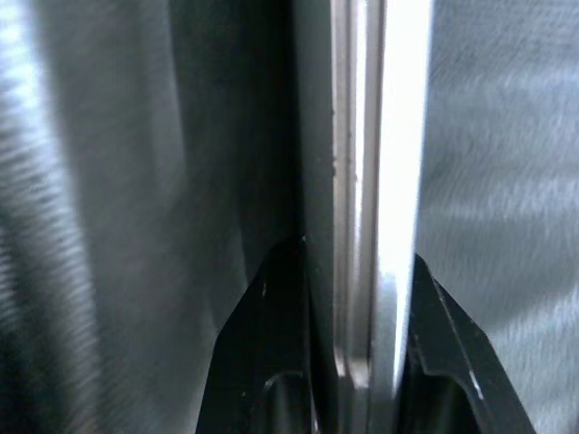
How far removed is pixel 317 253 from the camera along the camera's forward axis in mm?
67

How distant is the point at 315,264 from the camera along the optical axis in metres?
0.068

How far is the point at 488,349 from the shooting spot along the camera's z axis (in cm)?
6.2

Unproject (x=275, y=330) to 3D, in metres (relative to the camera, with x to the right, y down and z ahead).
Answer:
(-0.002, 0.018, 0.065)

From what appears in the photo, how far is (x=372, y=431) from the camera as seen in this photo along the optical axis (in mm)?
62

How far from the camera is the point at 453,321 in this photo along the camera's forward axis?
0.066m

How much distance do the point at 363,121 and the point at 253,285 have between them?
1.39 inches

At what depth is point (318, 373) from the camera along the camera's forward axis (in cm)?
7.0

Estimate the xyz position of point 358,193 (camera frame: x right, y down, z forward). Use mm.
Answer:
(9, -3, 53)

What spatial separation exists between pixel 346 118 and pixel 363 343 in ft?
0.103

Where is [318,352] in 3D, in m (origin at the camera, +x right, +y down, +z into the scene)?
(0.005, 0.023, 0.069)

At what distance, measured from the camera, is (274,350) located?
0.203 feet

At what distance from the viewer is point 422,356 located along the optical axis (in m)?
0.060

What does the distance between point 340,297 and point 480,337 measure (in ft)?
0.082

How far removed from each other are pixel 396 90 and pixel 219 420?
4.9cm

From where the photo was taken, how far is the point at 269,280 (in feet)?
0.237
